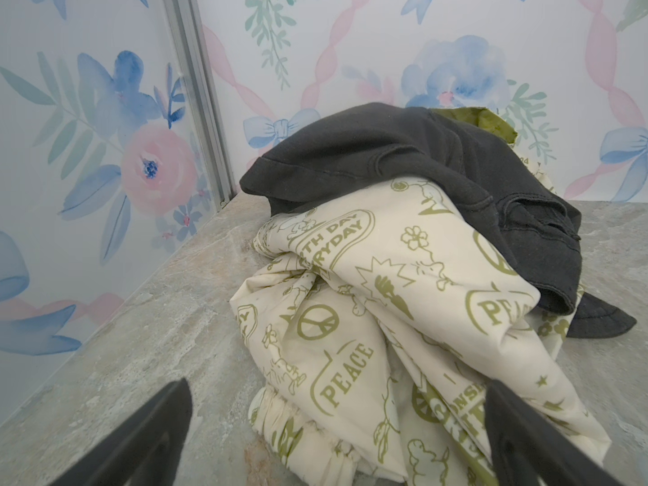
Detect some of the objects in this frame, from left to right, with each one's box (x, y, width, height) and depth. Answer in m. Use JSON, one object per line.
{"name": "cream printed garment", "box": [231, 177, 379, 309], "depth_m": 0.196}
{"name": "dark gray garment", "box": [240, 103, 341, 211], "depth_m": 0.254}
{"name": "olive green cloth", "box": [430, 107, 88, 38], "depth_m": 0.444}

